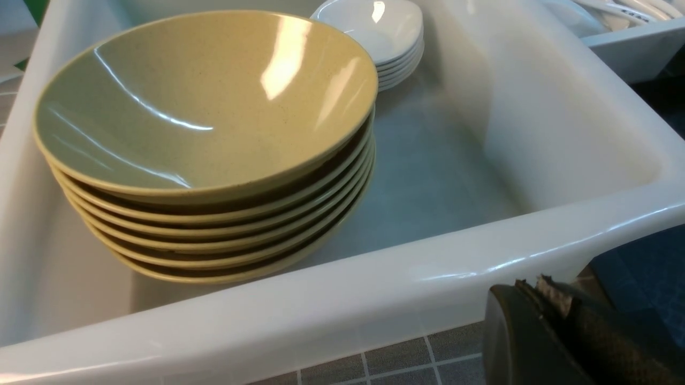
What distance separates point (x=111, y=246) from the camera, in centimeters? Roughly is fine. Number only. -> 30
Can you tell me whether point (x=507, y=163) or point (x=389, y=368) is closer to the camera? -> point (x=389, y=368)
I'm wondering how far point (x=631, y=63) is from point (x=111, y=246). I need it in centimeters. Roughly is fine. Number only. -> 47
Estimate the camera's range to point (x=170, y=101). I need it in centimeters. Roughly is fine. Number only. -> 40
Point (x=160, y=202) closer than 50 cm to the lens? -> Yes.
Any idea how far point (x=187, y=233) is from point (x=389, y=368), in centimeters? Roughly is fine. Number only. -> 17
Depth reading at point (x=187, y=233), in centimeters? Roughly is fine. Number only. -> 27
